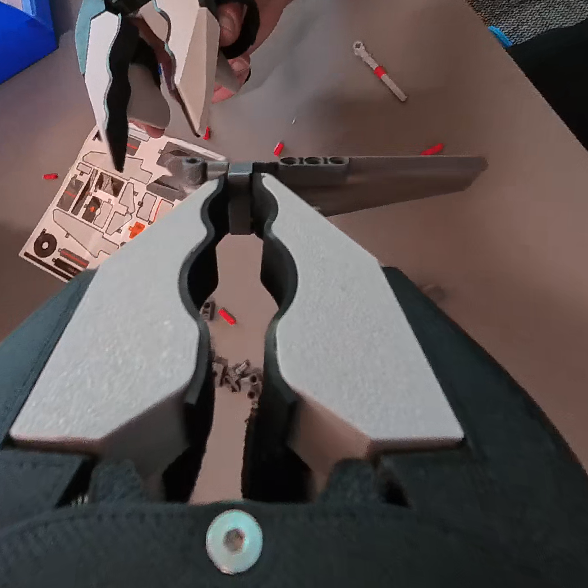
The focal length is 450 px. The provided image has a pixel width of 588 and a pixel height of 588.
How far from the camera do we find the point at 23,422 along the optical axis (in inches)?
2.52

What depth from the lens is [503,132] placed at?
1.033 ft

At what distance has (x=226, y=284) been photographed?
359 mm

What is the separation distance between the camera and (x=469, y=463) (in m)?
0.068

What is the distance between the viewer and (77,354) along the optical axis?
74mm

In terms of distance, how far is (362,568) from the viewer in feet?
0.175

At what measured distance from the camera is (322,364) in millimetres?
77

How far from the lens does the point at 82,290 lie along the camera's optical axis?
85 millimetres

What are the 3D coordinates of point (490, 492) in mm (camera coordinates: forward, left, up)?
(65, -24, -24)

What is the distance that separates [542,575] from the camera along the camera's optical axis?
0.194 ft
